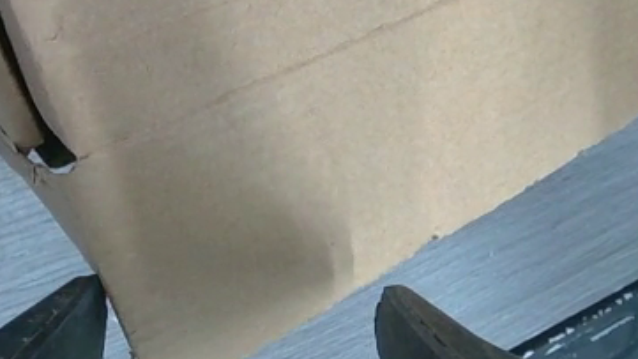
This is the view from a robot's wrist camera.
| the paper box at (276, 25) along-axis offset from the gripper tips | 3 centimetres |
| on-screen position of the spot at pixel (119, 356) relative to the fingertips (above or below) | below |
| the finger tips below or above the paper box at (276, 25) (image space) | below |
